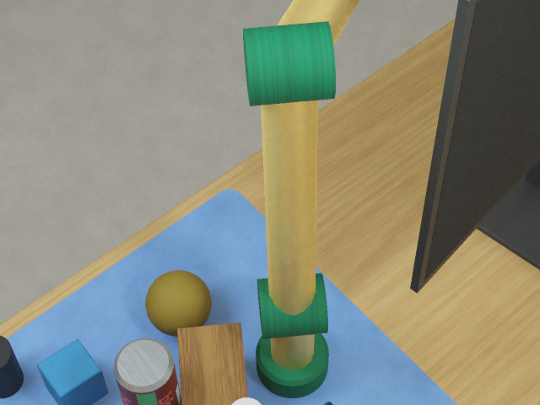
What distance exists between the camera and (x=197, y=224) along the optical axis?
4.023 feet

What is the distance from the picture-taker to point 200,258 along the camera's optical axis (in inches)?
47.28

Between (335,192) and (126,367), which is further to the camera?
(335,192)

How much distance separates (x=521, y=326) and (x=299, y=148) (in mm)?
434

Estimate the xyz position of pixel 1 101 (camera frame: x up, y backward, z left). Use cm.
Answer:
(20.3, -226.3, 54.1)

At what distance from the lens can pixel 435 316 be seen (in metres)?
1.156

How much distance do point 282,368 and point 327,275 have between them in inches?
5.47

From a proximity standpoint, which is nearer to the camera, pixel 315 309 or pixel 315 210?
pixel 315 210

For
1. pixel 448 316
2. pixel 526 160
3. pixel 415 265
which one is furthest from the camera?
pixel 448 316

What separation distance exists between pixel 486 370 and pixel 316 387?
171 mm

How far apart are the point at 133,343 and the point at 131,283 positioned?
197mm

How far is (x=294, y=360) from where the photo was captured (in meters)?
1.069

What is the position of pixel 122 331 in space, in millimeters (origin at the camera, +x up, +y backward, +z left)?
(-132, -1153, 151)

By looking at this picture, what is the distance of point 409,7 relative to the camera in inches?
94.23

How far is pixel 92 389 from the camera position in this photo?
3.558ft

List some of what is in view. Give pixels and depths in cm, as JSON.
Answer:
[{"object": "block", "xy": [72, 376], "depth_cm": 106.7}]

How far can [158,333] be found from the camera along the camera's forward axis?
3.774 feet

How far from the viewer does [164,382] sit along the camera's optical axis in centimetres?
97.5
